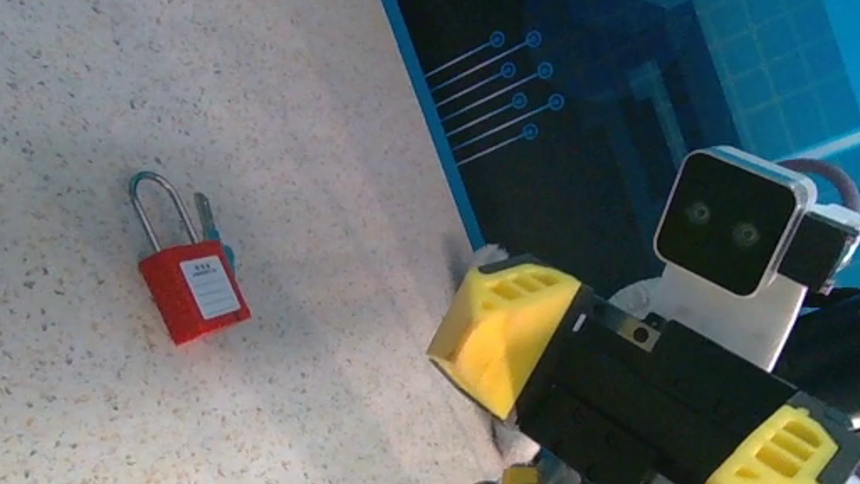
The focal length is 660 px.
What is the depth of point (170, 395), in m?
0.313
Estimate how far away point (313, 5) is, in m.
0.562
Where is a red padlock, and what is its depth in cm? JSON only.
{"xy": [190, 279], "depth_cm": 31.9}
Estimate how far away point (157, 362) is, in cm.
31.2
